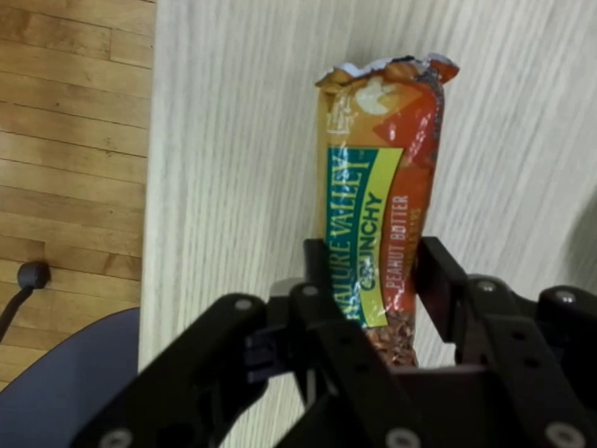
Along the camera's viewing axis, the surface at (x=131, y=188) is 37.0 inches out.
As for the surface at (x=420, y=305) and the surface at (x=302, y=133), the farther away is the surface at (x=420, y=305).
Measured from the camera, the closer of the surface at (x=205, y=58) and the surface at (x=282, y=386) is the surface at (x=205, y=58).
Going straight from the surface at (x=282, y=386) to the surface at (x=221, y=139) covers 5.3 inches.
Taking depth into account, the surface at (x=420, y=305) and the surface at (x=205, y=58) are 5.9 inches apart.
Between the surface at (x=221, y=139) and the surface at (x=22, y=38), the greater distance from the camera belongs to the surface at (x=22, y=38).
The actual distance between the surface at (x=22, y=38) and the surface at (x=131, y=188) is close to 13.2 inches.
